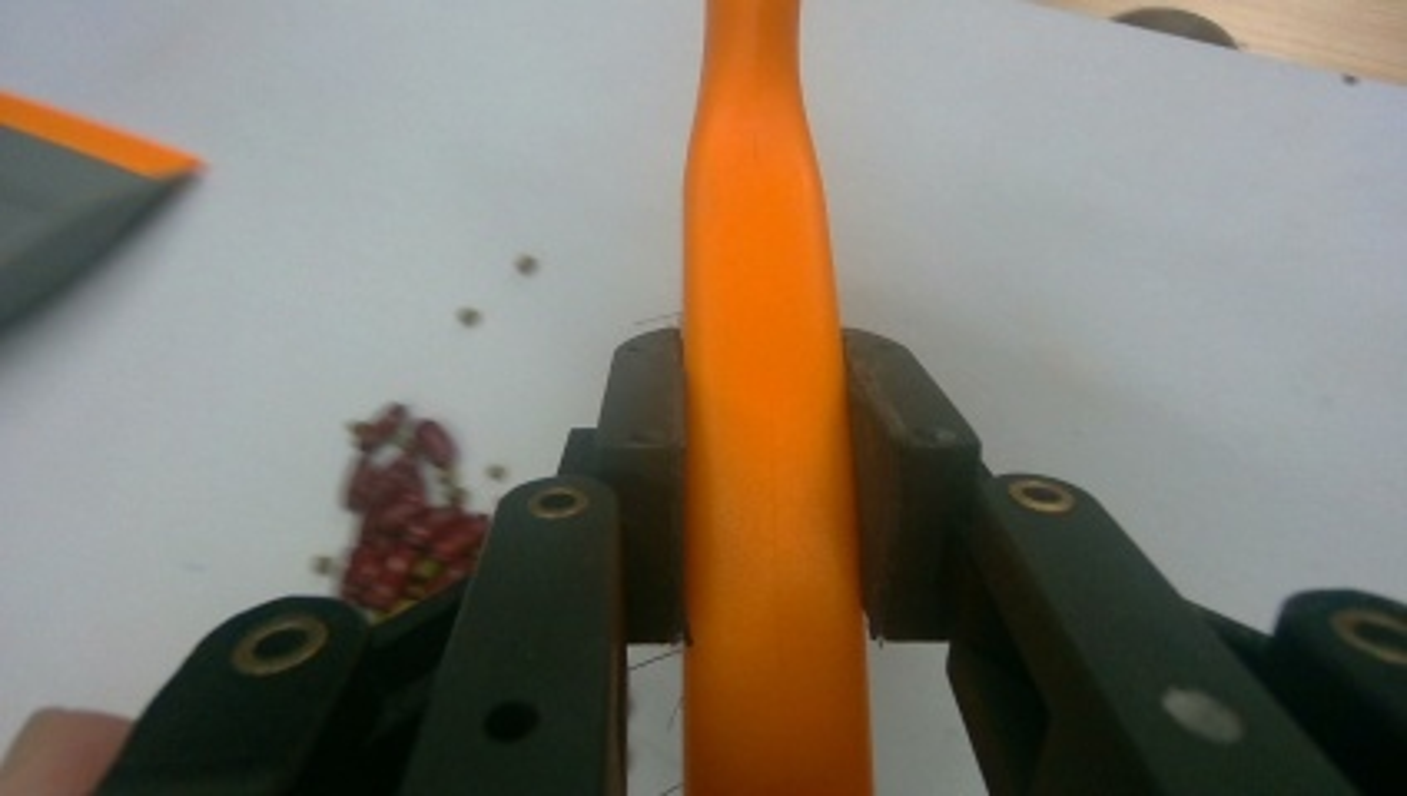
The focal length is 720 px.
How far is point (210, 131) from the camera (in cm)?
26.5
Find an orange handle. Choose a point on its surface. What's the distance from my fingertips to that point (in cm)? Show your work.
Where the fingertips would meet: at (759, 439), depth ≈ 11.2 cm
Orange handle: at (774, 658), depth ≈ 8.0 cm
Forward = object depth - fingertip depth = 8.0 - 11.2 = -3.2 cm
Right of the fingertips ≈ -0.1 cm
Down from the fingertips ≈ 2.3 cm
Distance = √(forward² + right² + down²) = √((-3.2)² + (-0.1)² + 2.3²) = 3.9 cm
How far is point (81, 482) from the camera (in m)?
0.207
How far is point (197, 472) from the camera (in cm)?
20.5
